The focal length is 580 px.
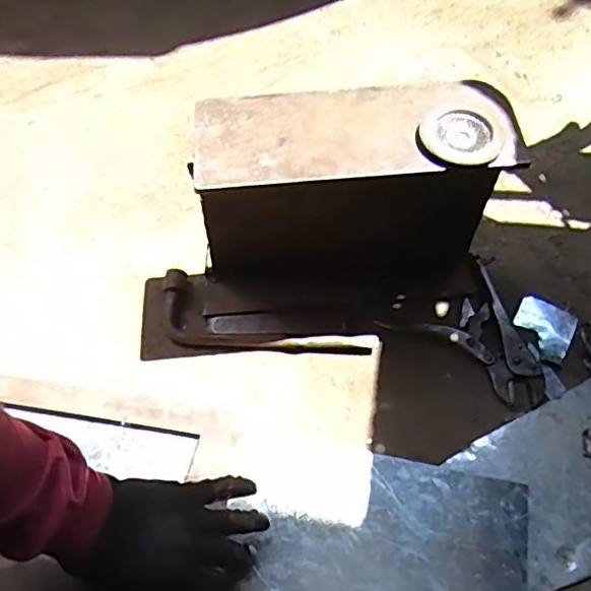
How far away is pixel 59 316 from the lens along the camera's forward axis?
897 mm

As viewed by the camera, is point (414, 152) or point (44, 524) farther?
point (414, 152)

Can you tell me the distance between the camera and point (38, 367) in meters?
0.923

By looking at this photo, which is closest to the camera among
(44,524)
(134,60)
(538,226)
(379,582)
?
(44,524)

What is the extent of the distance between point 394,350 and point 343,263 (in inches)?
5.04

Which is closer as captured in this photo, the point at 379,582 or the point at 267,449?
the point at 379,582

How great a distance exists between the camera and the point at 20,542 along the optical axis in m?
0.431

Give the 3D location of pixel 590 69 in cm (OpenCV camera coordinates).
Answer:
(51.5, -39.5, 101.7)

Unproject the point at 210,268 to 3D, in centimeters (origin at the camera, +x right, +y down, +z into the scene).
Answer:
(-11.3, -3.6, 77.9)

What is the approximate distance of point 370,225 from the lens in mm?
703

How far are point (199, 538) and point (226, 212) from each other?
1.102ft

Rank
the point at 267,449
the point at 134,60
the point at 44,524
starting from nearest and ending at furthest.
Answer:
the point at 44,524, the point at 267,449, the point at 134,60

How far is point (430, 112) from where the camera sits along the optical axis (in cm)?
58.4

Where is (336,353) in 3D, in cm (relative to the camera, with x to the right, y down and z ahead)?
(5.2, 7.4, 73.5)

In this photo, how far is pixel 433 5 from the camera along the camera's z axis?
112.0 cm

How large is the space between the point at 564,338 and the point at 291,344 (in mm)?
347

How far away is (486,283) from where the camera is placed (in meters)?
0.765

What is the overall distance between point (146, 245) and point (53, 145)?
266 mm

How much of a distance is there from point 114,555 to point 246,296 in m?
0.362

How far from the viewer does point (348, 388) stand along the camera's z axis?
714mm

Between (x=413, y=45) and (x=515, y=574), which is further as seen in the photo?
(x=413, y=45)

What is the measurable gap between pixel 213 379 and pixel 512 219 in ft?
1.590

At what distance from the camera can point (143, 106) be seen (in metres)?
0.988
